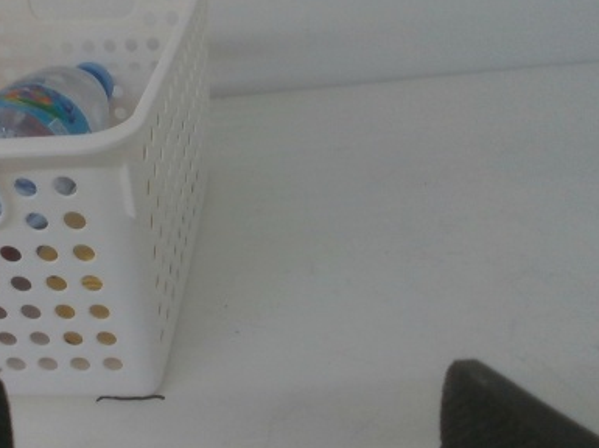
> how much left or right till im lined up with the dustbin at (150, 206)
Left: 2.6 cm
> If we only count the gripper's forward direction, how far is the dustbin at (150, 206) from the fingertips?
17.0 cm
